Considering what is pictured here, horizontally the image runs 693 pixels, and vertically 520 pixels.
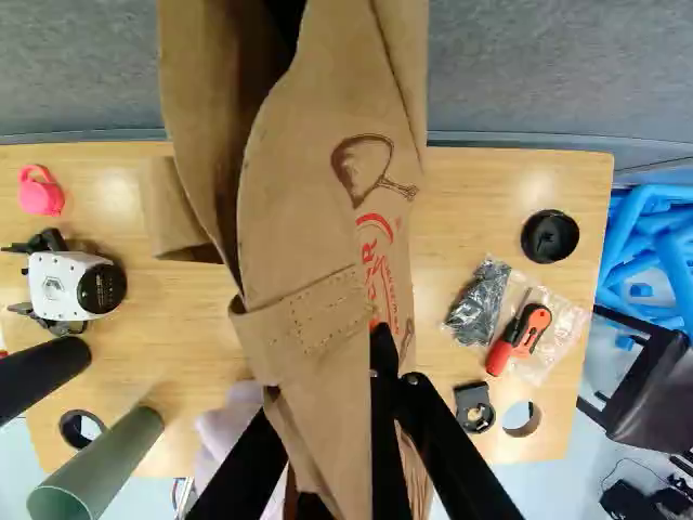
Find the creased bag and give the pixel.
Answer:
[313,206]

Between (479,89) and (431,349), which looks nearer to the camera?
(479,89)

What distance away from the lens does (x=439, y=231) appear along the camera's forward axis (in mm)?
436

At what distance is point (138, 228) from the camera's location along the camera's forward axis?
0.412 meters

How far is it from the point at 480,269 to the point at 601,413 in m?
0.987

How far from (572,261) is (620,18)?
370mm

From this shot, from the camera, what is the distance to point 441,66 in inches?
10.45

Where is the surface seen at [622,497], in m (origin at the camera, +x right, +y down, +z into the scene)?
(1.533, 1.312, 1.390)

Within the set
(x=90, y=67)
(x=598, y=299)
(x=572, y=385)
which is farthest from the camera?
(x=598, y=299)

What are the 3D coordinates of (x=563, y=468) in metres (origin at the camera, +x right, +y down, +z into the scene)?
(1.141, 1.091, 1.378)

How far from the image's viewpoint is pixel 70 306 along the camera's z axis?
36.6 centimetres

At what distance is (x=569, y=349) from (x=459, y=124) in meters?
0.458

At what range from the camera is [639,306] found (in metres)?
1.196

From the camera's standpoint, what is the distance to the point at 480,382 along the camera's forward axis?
0.482 m

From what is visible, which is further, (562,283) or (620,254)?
(620,254)

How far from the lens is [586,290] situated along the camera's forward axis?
467 millimetres

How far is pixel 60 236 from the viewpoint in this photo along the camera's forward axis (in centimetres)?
38.2

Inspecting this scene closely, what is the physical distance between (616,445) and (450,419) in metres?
2.109
